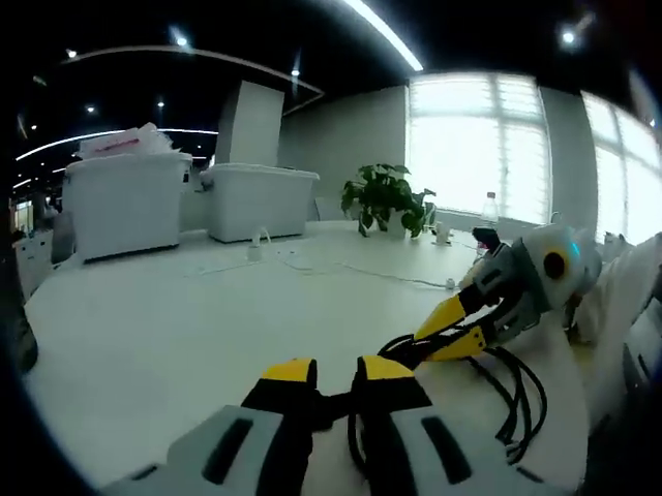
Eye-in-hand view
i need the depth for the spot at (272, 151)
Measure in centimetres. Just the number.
277.0

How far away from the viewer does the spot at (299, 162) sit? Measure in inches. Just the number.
143.6

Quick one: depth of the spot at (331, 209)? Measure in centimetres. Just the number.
158.4

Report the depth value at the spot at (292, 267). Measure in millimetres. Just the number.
442

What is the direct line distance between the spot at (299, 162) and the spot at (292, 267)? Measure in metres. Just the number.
3.645

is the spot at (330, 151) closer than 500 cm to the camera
yes

